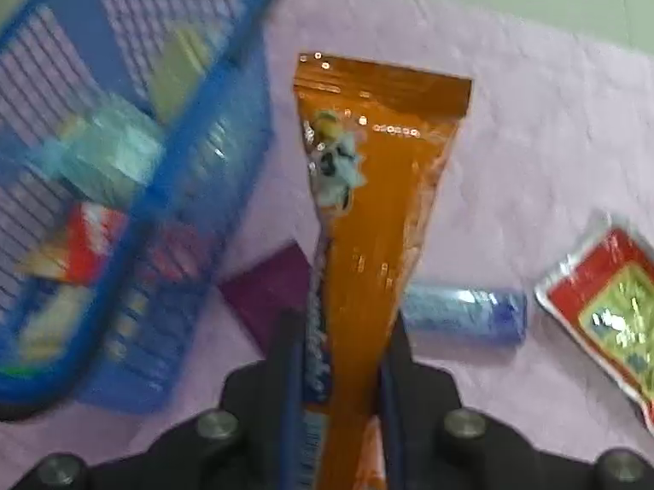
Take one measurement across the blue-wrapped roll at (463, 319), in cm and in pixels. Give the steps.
Actual span ≈ 3.0 cm
Opposite edges: (461, 344), (467, 288)
Apparent span = √((467 - 461)² + (344 - 288)²) = 56 px
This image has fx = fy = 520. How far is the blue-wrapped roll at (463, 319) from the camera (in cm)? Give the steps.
Distance from the camera = focal length × actual span / apparent span = 520 × 3.0 / 56 = 27.9 cm
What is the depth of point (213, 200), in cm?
25.9
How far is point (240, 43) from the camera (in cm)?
23.5
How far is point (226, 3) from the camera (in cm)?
30.3
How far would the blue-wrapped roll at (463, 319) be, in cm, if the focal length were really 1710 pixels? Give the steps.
Distance from the camera = focal length × actual span / apparent span = 1710 × 3.0 / 56 = 91.6 cm
